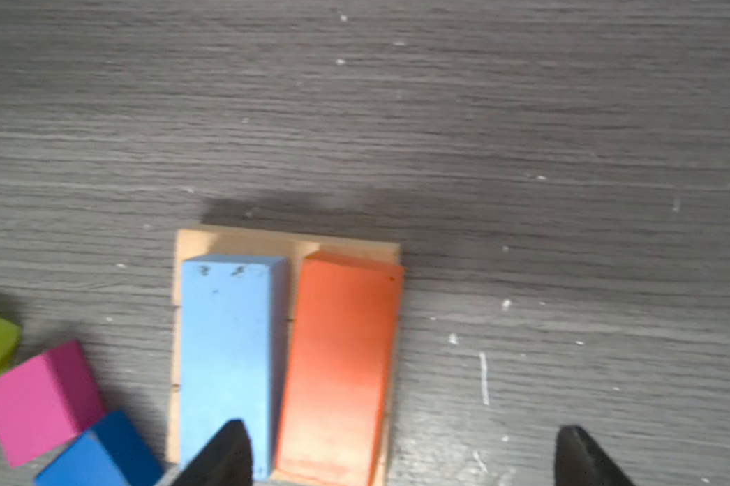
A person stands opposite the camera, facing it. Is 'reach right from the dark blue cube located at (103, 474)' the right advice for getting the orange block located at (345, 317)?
no
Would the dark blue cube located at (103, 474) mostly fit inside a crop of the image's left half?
yes
